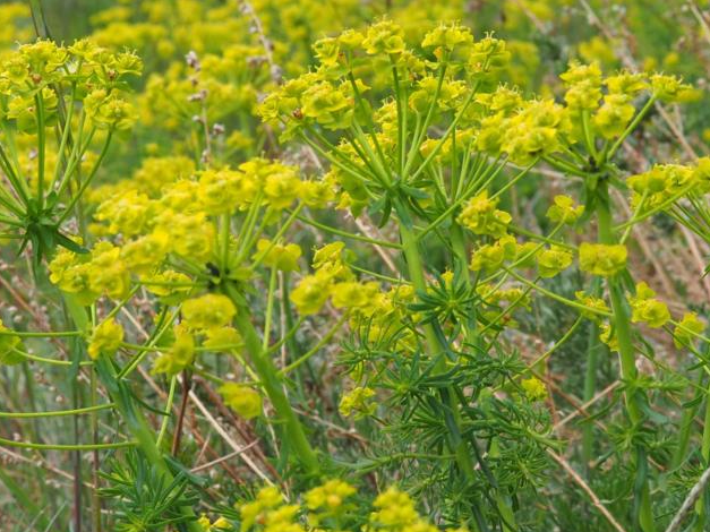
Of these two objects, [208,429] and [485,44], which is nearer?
[485,44]

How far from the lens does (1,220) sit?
1.50 meters

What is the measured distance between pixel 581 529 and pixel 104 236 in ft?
2.94

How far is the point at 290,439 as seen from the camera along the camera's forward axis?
57.7 inches

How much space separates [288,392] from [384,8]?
46.9 inches

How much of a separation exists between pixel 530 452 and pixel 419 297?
10.0 inches

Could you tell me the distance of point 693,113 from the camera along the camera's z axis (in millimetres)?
3261

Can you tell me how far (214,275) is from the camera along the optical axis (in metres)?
1.36

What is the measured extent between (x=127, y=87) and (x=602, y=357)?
3.49 ft

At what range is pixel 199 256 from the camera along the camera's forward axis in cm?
130

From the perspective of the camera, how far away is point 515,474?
1.61 metres

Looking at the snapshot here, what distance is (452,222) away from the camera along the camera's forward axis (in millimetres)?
1536

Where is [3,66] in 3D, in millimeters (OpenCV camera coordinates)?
(-390, -223, 1577)

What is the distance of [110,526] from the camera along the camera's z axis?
222cm

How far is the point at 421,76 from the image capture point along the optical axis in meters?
1.70

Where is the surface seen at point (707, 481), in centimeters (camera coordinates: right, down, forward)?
(35, 21, 142)

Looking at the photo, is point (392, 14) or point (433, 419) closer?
point (433, 419)

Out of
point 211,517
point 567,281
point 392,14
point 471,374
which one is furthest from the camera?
point 392,14

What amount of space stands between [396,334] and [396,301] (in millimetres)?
67

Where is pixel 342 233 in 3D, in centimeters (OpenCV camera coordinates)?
(-1, -3, 139)

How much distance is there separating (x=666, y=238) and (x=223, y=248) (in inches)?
58.8

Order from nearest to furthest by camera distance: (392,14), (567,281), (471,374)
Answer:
(471,374) → (567,281) → (392,14)

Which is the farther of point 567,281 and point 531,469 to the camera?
point 567,281
